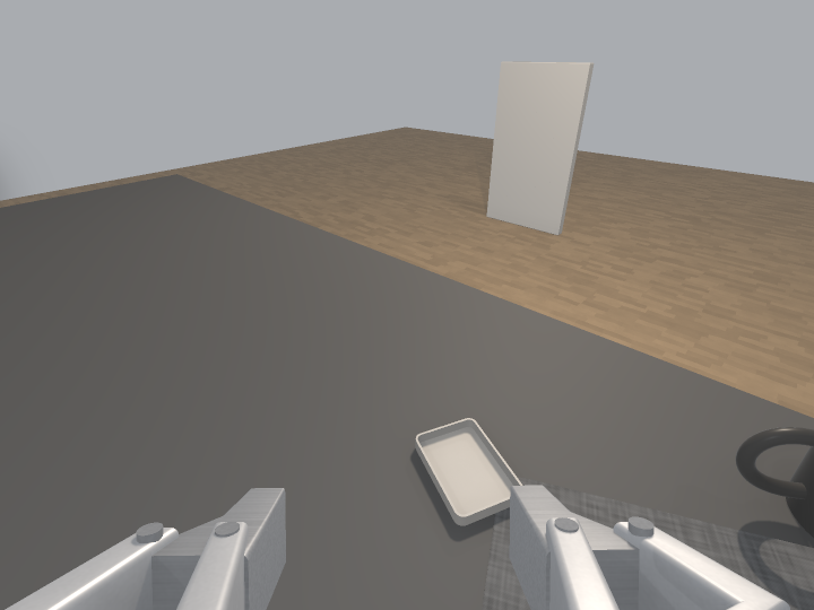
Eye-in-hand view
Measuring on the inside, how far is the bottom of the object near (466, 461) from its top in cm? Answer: 0.8 cm
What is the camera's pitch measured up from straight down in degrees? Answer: 59°
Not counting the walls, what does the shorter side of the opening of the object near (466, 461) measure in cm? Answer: 4.8 cm
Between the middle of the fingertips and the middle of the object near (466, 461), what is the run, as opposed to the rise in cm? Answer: 14.3 cm
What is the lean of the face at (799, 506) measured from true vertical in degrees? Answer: 3°
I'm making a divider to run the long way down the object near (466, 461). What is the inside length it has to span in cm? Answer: 6.9 cm
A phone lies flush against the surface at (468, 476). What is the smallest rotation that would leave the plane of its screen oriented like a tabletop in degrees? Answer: 0°
